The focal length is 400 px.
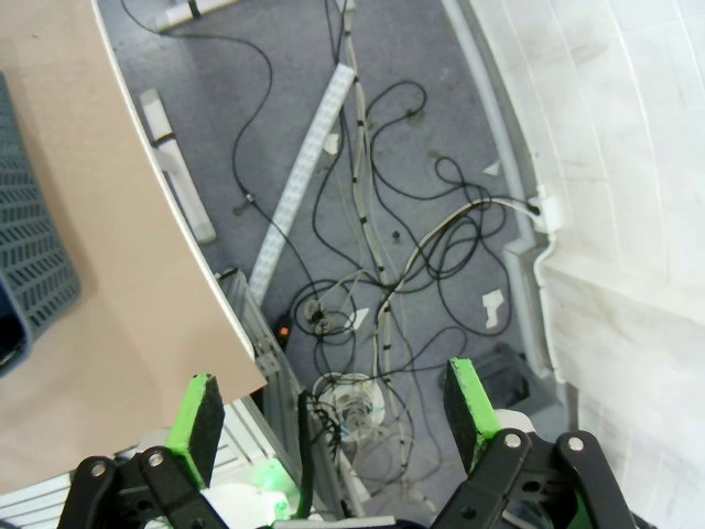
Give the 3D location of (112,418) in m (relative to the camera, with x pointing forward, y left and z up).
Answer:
(0.375, 0.269, -0.159)

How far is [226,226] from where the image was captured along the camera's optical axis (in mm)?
1196

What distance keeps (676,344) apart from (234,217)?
132.2 centimetres

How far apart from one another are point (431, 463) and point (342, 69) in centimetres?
155.1

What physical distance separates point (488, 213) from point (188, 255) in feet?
3.96

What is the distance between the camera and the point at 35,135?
0.29 meters

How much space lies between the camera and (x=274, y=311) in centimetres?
128.5

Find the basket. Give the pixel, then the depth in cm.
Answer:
[34, 255], 26.4 cm

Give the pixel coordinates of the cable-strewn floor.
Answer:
[375,197]

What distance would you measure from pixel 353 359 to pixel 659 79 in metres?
1.26

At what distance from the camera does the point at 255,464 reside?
1.898 feet

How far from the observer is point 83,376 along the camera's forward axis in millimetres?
357

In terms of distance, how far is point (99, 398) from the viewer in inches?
14.43

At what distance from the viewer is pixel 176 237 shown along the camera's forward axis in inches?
13.78

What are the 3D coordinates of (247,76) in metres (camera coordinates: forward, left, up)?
(1.104, 0.324, 0.616)

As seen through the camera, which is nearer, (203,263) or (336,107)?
(203,263)

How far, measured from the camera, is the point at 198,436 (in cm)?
10.9

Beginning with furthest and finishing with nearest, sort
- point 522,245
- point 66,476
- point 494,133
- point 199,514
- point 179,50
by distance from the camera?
1. point 522,245
2. point 494,133
3. point 179,50
4. point 66,476
5. point 199,514

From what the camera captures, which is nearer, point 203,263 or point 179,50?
point 203,263
